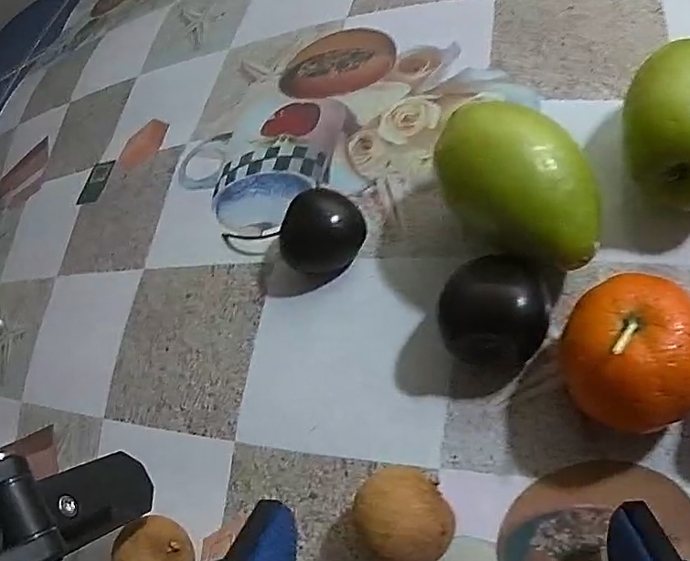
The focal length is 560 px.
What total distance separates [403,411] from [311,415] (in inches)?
1.13

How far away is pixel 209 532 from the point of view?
0.16 meters

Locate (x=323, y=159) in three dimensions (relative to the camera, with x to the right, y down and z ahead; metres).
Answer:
(-0.009, -0.044, 0.201)

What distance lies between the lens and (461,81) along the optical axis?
0.19 m

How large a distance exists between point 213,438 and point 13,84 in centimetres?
43.7

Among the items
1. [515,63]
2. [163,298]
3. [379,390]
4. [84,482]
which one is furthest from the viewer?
[163,298]

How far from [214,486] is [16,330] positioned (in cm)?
16.0

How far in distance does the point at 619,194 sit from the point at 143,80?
0.25 meters

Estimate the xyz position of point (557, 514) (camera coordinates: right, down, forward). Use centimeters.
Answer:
(5.1, 5.7, 12.0)

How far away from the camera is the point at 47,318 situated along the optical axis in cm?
24.1

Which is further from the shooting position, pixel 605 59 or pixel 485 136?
pixel 605 59

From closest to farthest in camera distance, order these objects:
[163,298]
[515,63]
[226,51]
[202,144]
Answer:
[515,63] < [163,298] < [202,144] < [226,51]

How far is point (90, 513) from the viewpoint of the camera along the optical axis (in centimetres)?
11.9

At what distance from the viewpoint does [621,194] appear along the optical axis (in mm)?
149

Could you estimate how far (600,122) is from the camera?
0.16 meters

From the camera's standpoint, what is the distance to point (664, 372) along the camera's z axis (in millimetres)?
100

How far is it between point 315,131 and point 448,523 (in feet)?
0.49

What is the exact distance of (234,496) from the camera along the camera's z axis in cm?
16.0

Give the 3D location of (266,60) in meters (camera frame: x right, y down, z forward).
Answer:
(-0.039, -0.102, 0.246)

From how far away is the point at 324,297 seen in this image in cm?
17.6

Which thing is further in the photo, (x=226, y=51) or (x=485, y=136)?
(x=226, y=51)

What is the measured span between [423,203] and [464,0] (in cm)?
10.2
